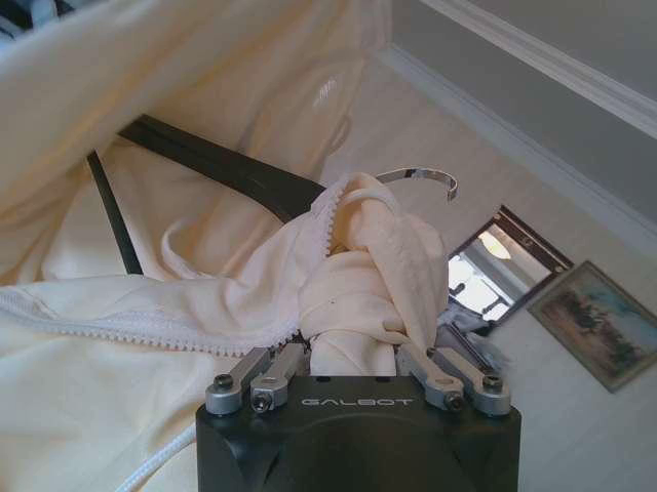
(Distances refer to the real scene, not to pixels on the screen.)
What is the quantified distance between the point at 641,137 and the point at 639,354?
1553 millimetres

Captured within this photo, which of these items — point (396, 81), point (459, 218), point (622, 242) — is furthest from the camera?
point (396, 81)

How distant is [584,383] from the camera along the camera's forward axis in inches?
116.96

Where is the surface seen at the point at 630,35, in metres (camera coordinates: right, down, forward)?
(1.646, -1.147, 2.140)

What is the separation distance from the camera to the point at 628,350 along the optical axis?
2917mm

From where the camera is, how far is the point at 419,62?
14.042ft

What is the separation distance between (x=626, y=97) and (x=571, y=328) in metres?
1.684

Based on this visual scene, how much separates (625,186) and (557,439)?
1.950 meters

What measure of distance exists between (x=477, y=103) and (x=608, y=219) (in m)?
1.581

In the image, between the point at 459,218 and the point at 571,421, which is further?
the point at 459,218

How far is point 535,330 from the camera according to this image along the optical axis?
125.95 inches

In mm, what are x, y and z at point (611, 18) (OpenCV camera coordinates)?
(1559, -1250, 2163)

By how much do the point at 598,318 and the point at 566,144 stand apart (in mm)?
1386

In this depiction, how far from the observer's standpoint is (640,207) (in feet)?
9.898

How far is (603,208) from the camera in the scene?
3.252 m

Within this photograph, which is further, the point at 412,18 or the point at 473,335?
the point at 412,18

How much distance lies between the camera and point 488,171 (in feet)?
12.228

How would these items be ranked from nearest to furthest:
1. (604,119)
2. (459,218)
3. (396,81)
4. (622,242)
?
(604,119), (622,242), (459,218), (396,81)

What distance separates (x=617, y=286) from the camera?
3.055 meters

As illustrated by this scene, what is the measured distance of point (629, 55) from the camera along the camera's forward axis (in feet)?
7.355

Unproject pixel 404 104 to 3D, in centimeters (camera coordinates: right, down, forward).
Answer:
(87.2, -156.1, 431.1)

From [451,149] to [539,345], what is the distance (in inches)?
77.74
